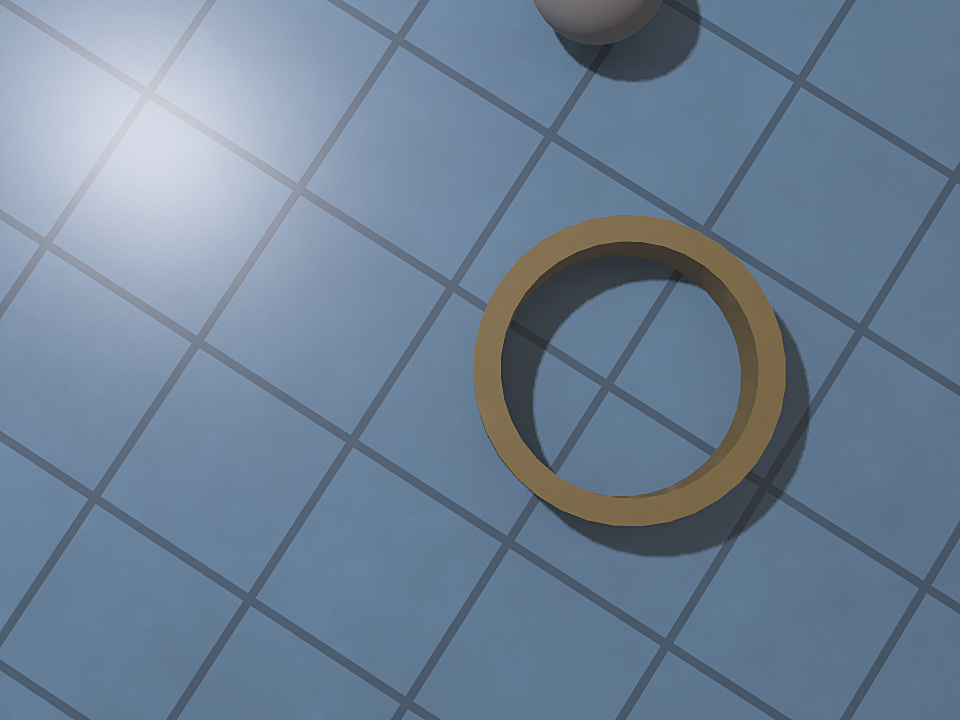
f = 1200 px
Query: how far away is point (605,446) from the camera in this shot
Report lengths in centimeters. A rough figure will do.
Result: Roughly 38 centimeters from the viewpoint.
Query: If I'm looking through this camera, how far away is point (814,522), in centimeters? A rough figure will do.
Result: Roughly 37 centimeters.
Query: How far into the scene is point (326,0), counting from the camera, in centimeters? A rough figure will do.
Result: Around 39 centimeters.
Query: What's the depth of point (846,559) in this frame, in centimeters? A rough figure will do.
Result: Approximately 37 centimeters.
Query: Can you estimate how far point (814,522) is from point (326,0), in centimeters? A rough figure will do.
Result: It's about 23 centimeters.
